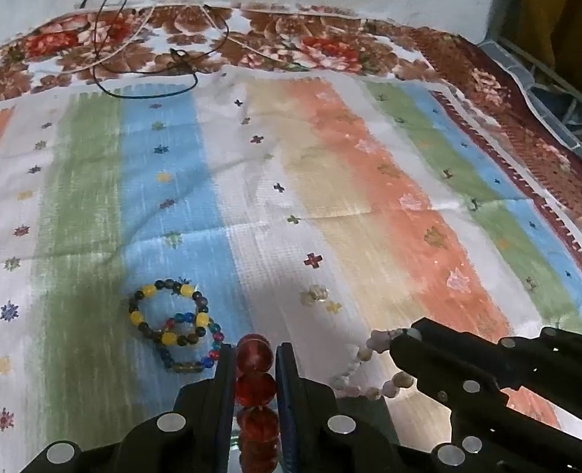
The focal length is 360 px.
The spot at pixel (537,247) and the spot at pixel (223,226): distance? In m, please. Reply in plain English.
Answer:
The real-world distance between the spot at pixel (537,247) and the spot at pixel (223,226) is approximately 0.515 meters.
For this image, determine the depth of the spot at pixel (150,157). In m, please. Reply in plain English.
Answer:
In camera coordinates, the spot at pixel (150,157) has a depth of 0.461 meters.
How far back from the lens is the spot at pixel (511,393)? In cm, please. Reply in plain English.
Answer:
The spot at pixel (511,393) is at a depth of 32.5 centimeters.
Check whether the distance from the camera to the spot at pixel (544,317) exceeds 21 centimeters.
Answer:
Yes.
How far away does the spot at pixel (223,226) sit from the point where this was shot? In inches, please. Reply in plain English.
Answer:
The spot at pixel (223,226) appears at a camera distance of 15.7 inches.
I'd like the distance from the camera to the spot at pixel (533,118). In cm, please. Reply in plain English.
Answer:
The distance from the camera to the spot at pixel (533,118) is 92.0 centimeters.
